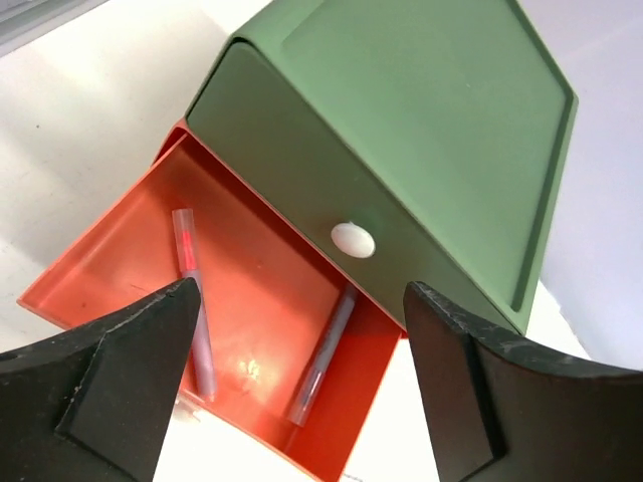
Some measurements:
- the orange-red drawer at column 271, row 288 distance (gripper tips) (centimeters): 13
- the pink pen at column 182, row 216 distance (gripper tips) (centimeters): 13
